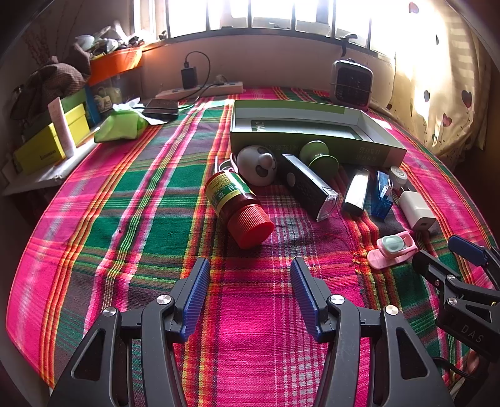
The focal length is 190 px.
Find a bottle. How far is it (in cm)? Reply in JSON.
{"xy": [233, 201], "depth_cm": 12.6}
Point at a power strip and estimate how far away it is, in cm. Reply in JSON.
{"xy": [231, 88], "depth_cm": 44.5}
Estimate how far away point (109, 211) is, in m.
0.162
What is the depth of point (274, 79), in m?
0.524
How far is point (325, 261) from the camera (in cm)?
12.6
